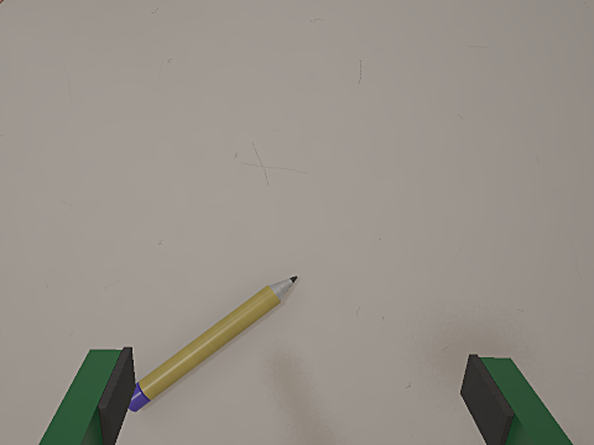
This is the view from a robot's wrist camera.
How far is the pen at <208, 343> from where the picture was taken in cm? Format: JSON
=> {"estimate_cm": 21.8}
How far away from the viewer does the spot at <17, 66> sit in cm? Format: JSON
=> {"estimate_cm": 22.6}
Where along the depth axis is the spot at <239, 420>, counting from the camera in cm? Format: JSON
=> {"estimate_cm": 22.7}
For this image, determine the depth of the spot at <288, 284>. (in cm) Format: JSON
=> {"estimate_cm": 22.9}
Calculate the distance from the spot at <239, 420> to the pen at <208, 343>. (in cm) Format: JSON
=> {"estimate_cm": 4.2}
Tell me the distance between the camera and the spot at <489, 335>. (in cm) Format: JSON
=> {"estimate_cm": 24.9}
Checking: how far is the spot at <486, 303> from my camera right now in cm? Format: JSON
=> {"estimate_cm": 25.0}
